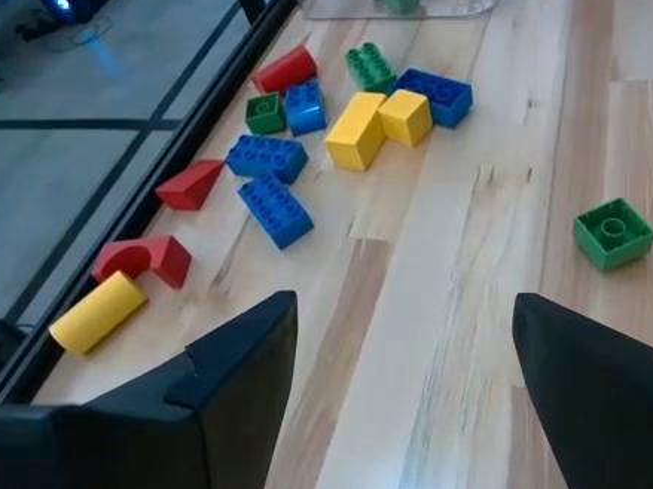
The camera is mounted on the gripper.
how much further forward from the jaw tips to the blue block at pixel [280, 214]
Approx. 0.244 meters.
The green block at pixel [615, 235] — how far ahead of the fingertips along the approach axis?
Approx. 0.162 meters.
The red wedge-like block at pixel [185, 190] sits on which side of the fingers, left or right?
Left.
The gripper needs to line up with the yellow oblong block at pixel [112, 302]; what side-to-side move does that take?
0.193 meters to the left.
Should you shift left or right to be lined up with the green block at pixel [615, 235]?
Right.
does the tool need to go right to center on the blue block at pixel [280, 214]
(Y/N)
N.
